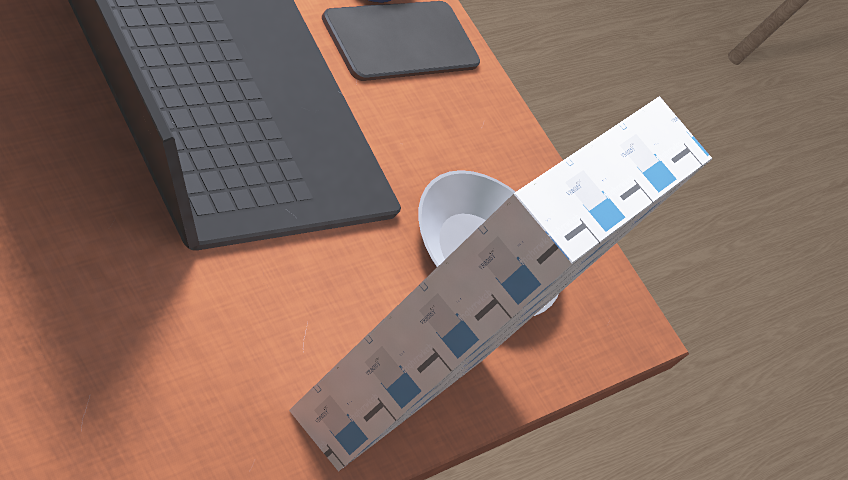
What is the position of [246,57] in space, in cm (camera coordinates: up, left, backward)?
(14.6, 14.2, -153.5)

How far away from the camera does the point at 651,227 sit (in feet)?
10.14

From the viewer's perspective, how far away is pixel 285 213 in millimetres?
1465

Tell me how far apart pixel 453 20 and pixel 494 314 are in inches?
21.26

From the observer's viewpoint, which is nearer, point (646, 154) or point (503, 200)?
point (646, 154)

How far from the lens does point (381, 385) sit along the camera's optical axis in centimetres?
131.5

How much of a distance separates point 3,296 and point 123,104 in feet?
0.63

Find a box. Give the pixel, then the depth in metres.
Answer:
[500, 279], 1.218 metres

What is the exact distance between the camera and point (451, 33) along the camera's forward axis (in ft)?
5.58

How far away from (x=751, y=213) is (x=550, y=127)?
1.362ft

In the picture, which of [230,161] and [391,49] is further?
[391,49]

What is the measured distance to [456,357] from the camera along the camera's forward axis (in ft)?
4.15

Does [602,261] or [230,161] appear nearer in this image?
[230,161]

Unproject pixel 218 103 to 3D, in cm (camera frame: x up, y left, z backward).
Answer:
(10.6, 15.9, -149.0)

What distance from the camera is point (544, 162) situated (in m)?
1.69

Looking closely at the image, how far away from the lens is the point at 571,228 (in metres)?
1.20

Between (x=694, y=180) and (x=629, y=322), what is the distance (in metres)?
1.62

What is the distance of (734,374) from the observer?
3.00m
